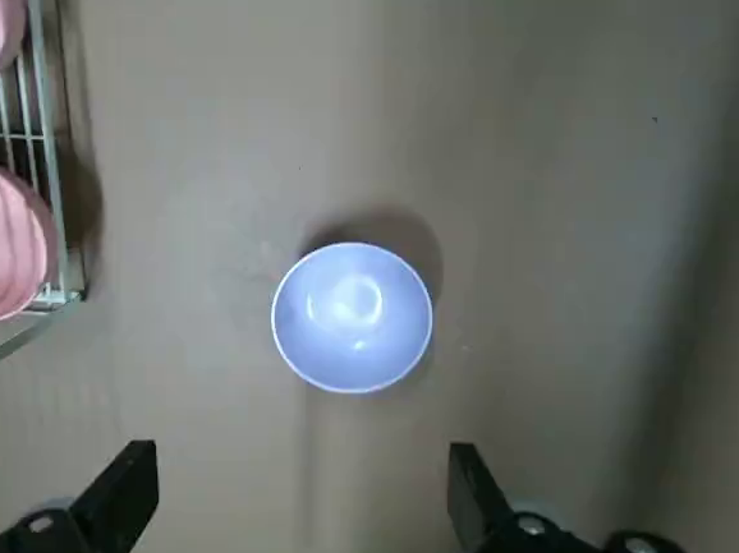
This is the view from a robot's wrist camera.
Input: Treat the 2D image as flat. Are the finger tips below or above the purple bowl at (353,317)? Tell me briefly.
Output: The finger tips appear below the purple bowl at (353,317) in the 2D image.
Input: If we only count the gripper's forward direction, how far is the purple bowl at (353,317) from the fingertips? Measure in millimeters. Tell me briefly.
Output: The approach depth from the fingertips to the purple bowl at (353,317) is about 312 millimeters.
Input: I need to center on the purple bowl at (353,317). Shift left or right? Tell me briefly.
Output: In this image, the purple bowl at (353,317) sits on the gripper's right.
